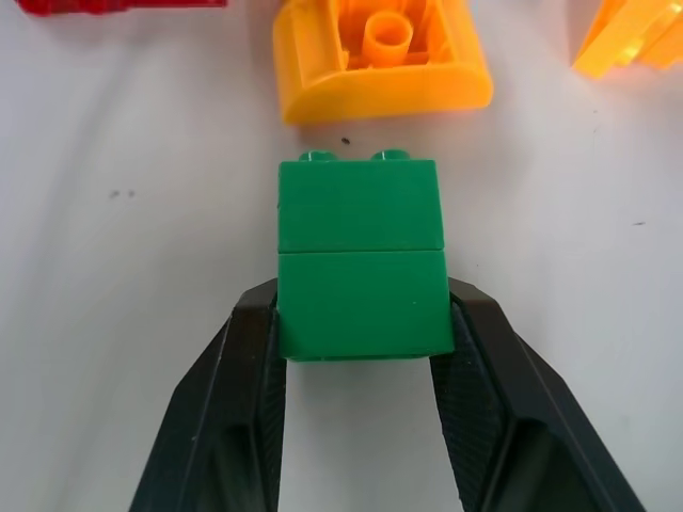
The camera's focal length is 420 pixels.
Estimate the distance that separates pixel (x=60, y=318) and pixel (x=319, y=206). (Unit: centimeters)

7.8 centimeters.

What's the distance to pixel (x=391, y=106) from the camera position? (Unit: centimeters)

11.5 centimeters.

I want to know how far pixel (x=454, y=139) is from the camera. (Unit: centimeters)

12.5 centimeters.

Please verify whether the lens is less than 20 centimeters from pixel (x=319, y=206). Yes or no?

Yes.

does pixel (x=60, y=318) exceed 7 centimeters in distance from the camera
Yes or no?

Yes.

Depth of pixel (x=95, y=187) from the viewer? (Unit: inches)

4.8 inches.

